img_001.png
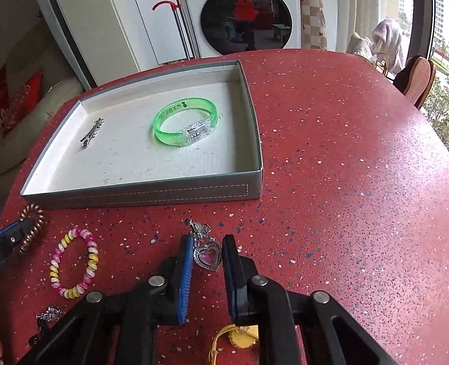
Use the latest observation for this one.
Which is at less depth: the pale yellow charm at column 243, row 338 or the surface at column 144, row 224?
the pale yellow charm at column 243, row 338

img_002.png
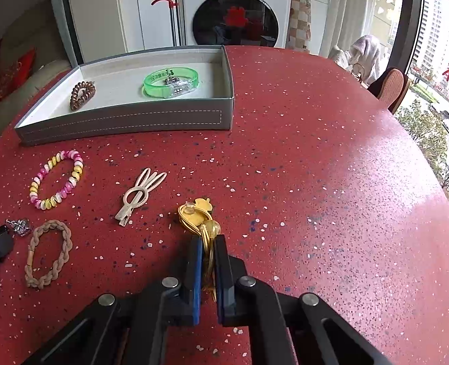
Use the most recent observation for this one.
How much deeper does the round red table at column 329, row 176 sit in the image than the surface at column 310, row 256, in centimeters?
4.6 centimeters

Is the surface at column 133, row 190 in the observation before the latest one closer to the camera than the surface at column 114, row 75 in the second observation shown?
yes

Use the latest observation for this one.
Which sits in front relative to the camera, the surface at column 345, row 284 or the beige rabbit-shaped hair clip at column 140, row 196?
the surface at column 345, row 284

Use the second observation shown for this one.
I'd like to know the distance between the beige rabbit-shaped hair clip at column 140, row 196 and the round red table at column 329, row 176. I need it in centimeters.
16.5 centimeters

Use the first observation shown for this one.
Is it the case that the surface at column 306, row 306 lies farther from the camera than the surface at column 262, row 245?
no

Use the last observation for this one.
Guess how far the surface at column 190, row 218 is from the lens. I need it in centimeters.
13.6 centimeters

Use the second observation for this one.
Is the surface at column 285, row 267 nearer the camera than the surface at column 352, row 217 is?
yes

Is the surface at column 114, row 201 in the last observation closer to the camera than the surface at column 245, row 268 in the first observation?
no

